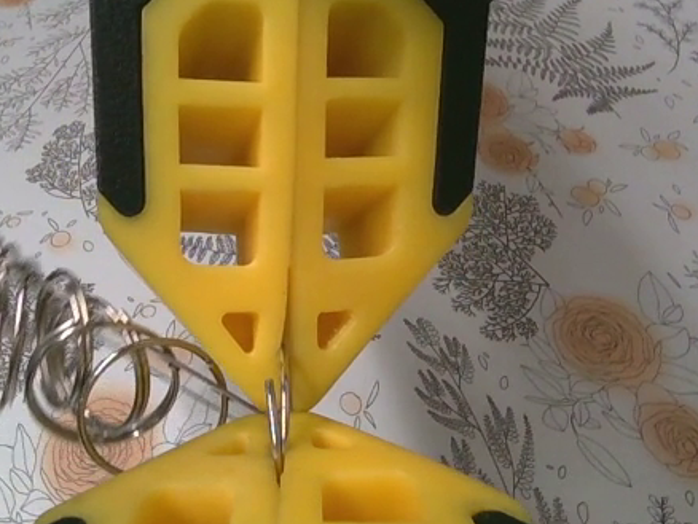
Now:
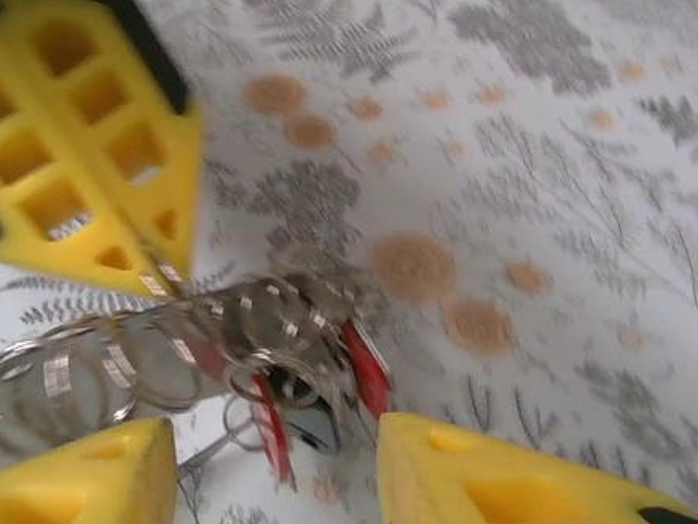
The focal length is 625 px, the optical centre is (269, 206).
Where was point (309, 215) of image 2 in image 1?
[491, 249]
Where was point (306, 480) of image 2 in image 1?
out of view
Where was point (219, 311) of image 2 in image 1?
moved
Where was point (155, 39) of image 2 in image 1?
moved
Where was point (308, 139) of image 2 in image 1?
[502, 160]
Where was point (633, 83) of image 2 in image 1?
out of view
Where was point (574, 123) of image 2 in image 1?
out of view
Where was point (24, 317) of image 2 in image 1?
hidden
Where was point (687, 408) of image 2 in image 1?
out of view
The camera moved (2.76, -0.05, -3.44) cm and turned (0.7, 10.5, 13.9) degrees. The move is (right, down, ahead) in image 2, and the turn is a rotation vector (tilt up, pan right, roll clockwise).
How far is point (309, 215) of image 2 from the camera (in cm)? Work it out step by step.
Same point in image 1: (491, 249)
Lens distortion: small
With the camera's turn undone = (491, 249) rotated by (-0.7, -10.5, -13.9) degrees = (374, 216)
Disparity in x = 374 - 309 = 65 px
Pixels from centre = 374 - 269 = 105 px
Depth = (focal length * move right - pixels from centre * move ahead) / disparity = (625 * 2.76 - 105 * (-3.44)) / 65 = (1725 - (-361.2)) / 65 = 2086.2 / 65 = 32.1 cm
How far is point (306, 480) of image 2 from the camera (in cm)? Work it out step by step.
Same point in image 1: out of view, so can't triangulate
Depth ~ 23.3 cm
